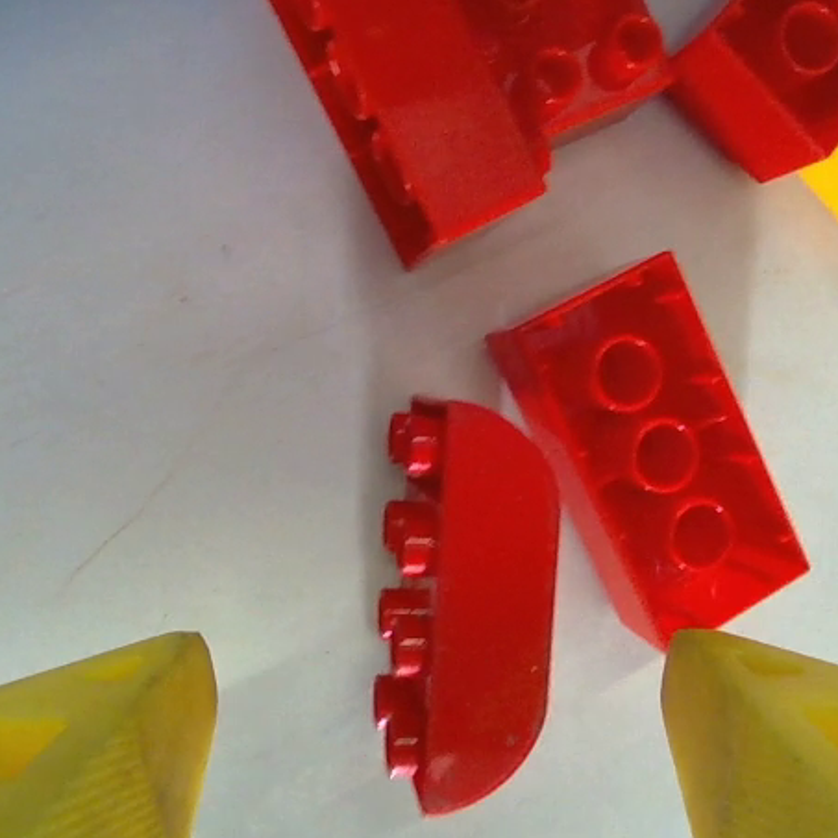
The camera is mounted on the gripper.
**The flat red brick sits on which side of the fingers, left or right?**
Right.

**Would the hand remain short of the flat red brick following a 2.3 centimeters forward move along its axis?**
Yep.

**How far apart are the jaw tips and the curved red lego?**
1.7 centimeters.

